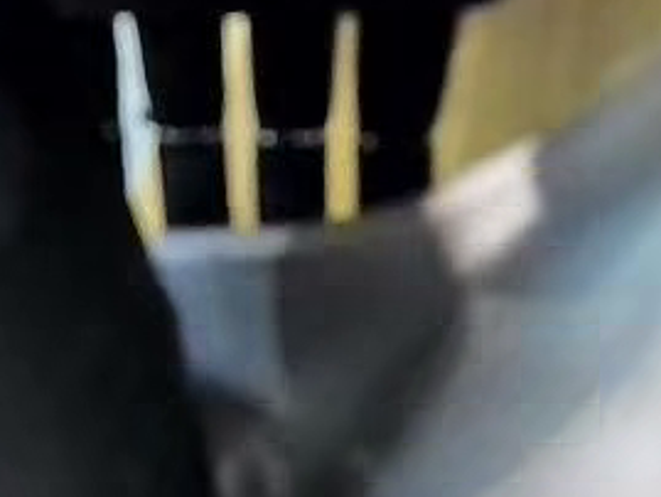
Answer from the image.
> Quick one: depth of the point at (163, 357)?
0.088 metres
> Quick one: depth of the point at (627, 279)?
0.110 metres
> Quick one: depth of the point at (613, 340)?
0.108 metres
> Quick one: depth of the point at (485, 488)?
0.112 metres
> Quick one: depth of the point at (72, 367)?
0.075 metres
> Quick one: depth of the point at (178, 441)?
0.094 metres
